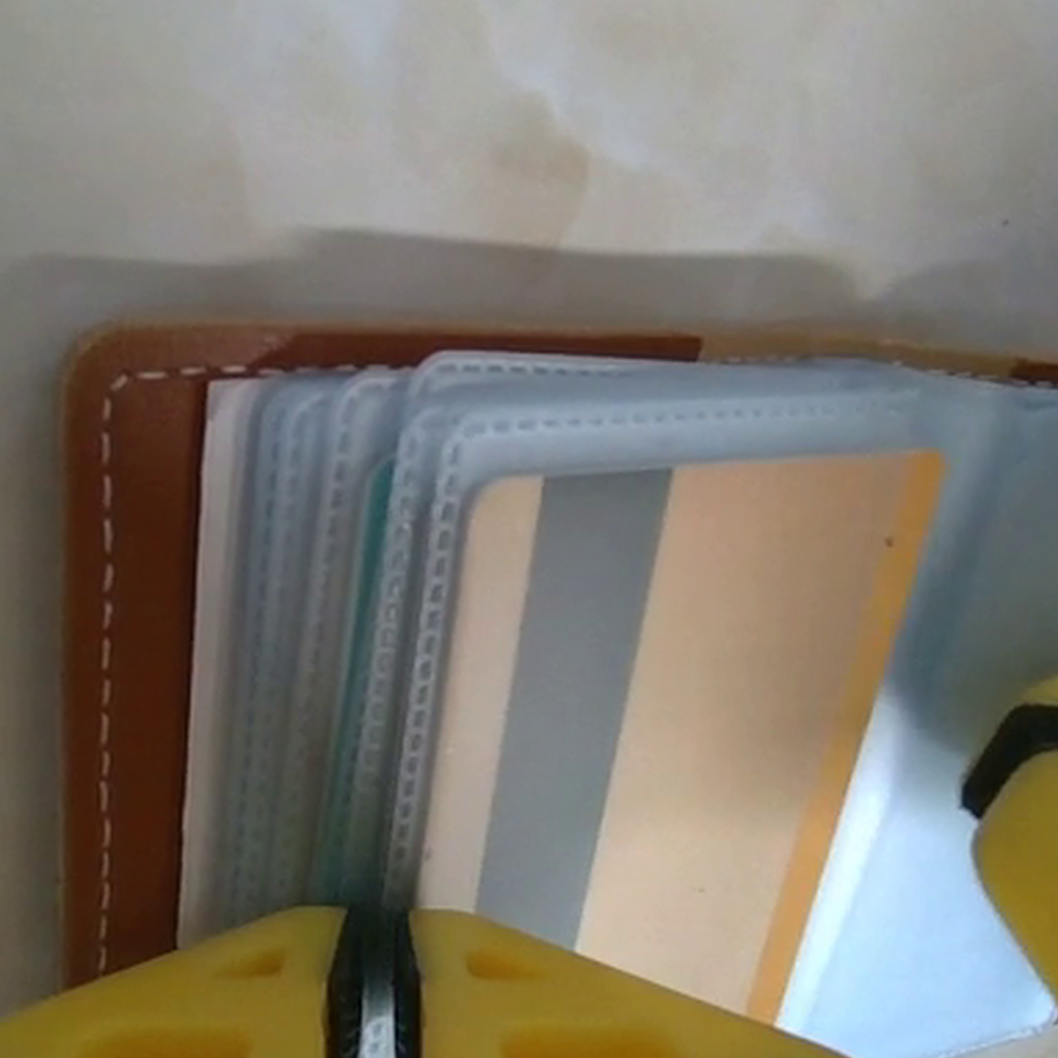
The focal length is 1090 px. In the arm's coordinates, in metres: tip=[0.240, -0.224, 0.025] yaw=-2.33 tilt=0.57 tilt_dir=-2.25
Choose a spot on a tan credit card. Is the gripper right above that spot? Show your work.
Tan credit card: at (719, 691)
Where the gripper would land: (377, 958)
Offset right in the image ≈ 0.034 m
Offset up in the image ≈ 0.018 m
Image right, in the arm's axes = (cos(yaw), sin(yaw)) = (cos(-2.33), sin(-2.33)) = (-0.688, -0.725)
Image up, in the arm's axes = (-sin(yaw), cos(yaw)) = (0.725, -0.688)
Move = offset right × image right + offset up × image up = 0.034 × (-0.688, -0.725) + 0.018 × (0.725, -0.688) = (-0.010, -0.037) m
Target = tip + move = (0.240, -0.224) + (-0.010, -0.037) = (0.230, -0.261) m
Length of the move = √((-0.010)² + (-0.037)²) = 0.038 m
Lined up (within 0.02 m)? 0.038 ≥ 0.02, so no
